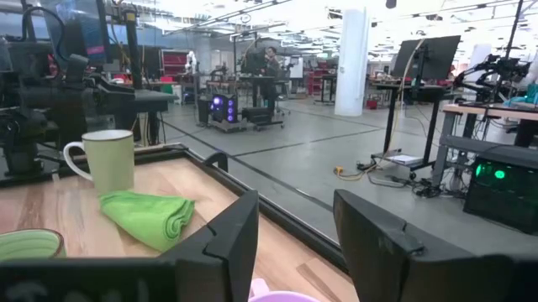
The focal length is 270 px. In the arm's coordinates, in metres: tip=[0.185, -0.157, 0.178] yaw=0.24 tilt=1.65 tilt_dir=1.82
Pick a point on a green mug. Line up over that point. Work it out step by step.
Green mug: at (34, 242)
Going straight down, the gripper lands: below the picture
Offset right in the picture: about -0.220 m
Offset up in the picture: about 0.117 m
Picture right, in the arm's axes = (cos(yaw), sin(yaw)) = (cos(0.24), sin(0.24)) = (0.971, 0.238)
Picture up, in the arm's axes = (-sin(yaw), cos(yaw)) = (-0.238, 0.971)
Move = offset right * picture right + offset up * picture up = -0.220 * (0.971, 0.238) + 0.117 * (-0.238, 0.971) = (-0.241, 0.061) m
New position = tip + move = (0.185, -0.157) + (-0.241, 0.061) = (-0.056, -0.096) m
Length of the move = sqrt((-0.241)^2 + 0.061^2) = 0.249 m
Lined up to begin with (within 0.02 m)? 0.249 >= 0.02, so no
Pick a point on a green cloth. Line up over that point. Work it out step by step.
Green cloth: at (152, 216)
Going straight down, the gripper lands: below the picture
Offset right in the picture: about -0.178 m
Offset up in the picture: about 0.275 m
Picture right, in the arm's axes = (cos(yaw), sin(yaw)) = (cos(0.24), sin(0.24)) = (0.971, 0.238)
Picture up, in the arm's axes = (-sin(yaw), cos(yaw)) = (-0.238, 0.971)
Move = offset right * picture right + offset up * picture up = -0.178 * (0.971, 0.238) + 0.275 * (-0.238, 0.971) = (-0.238, 0.225) m
New position = tip + move = (0.185, -0.157) + (-0.238, 0.225) = (-0.053, 0.068) m
Length of the move = sqrt((-0.238)^2 + 0.225^2) = 0.328 m
Lined up to begin with (within 0.02 m)? 0.328 >= 0.02, so no
